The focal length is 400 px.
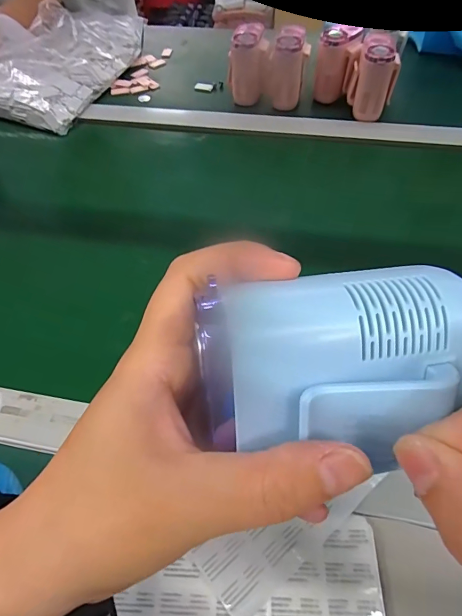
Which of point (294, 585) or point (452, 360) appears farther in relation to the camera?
point (294, 585)

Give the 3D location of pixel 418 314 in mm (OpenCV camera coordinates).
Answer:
(51, 2, 110)

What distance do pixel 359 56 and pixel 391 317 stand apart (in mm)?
557

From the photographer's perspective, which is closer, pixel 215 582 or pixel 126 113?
pixel 215 582

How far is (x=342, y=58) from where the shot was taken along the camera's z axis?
54.6 cm

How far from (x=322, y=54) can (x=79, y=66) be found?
0.369 m

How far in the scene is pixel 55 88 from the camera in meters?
0.584

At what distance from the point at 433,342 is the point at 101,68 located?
0.710m

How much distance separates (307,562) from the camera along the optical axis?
9.59 inches

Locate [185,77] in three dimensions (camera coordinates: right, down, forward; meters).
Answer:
(-0.075, -0.379, 0.661)

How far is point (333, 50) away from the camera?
0.541 meters

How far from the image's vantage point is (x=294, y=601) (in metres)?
0.234

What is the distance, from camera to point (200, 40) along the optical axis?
29.33 inches

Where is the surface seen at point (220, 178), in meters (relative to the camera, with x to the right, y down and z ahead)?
(-0.016, -0.199, 0.616)

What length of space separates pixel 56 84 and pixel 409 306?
65.7 cm

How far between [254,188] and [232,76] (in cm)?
15.8

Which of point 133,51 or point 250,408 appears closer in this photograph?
point 250,408

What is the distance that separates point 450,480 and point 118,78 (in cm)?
74.0

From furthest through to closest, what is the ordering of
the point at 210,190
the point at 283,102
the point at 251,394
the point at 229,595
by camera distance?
the point at 210,190
the point at 283,102
the point at 229,595
the point at 251,394

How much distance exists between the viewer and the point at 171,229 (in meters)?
0.645

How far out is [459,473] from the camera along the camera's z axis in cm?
8.6

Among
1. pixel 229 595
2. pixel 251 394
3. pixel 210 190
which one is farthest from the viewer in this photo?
pixel 210 190

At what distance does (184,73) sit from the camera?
670 millimetres
